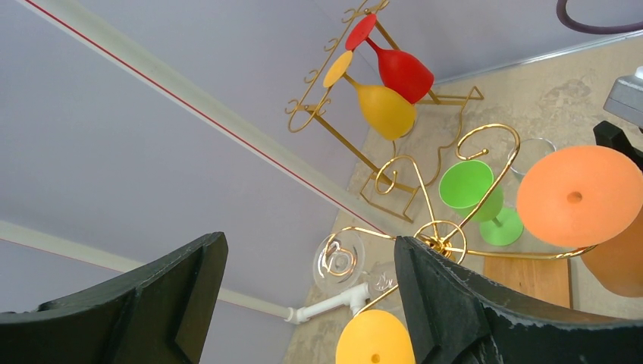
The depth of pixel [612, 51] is 60.7 cm.
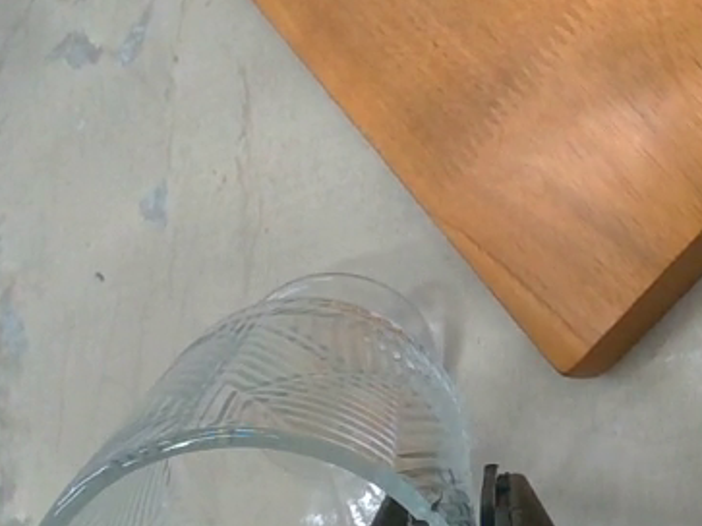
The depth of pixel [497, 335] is 21.8 cm.
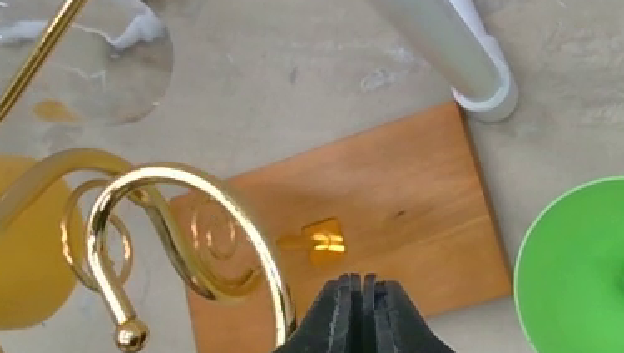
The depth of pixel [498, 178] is 43.8 cm.
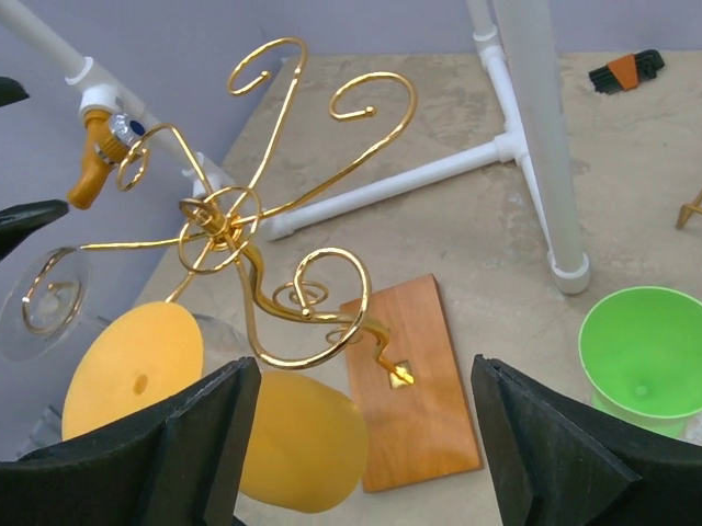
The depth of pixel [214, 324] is 21.5 cm.
